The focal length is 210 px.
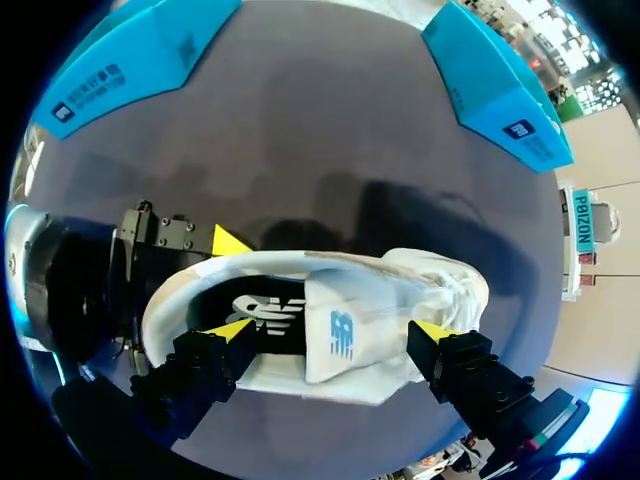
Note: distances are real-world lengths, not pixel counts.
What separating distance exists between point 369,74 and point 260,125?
6.83 inches

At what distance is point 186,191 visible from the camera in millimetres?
164

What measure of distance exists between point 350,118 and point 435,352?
0.235 m

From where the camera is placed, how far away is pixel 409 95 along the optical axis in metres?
0.233

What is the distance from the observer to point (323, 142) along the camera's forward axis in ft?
0.655

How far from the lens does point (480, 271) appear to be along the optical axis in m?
0.251

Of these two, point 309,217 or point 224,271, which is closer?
point 224,271

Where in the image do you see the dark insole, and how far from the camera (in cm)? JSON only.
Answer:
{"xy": [262, 309], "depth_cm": 13.9}

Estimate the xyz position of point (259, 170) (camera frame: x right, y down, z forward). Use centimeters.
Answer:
(-7.1, -7.2, 18.3)

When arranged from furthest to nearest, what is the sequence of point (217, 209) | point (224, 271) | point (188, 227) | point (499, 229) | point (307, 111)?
point (499, 229) > point (307, 111) > point (217, 209) > point (188, 227) > point (224, 271)

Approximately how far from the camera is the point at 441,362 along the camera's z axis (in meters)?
0.070

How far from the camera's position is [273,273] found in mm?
110

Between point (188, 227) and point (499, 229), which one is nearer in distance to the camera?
point (188, 227)

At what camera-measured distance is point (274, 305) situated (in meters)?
0.142

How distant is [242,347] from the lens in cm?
8.8

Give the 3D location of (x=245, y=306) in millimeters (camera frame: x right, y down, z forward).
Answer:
(-62, 43, 135)

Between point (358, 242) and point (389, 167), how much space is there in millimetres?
93

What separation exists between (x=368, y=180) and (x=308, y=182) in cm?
6.3
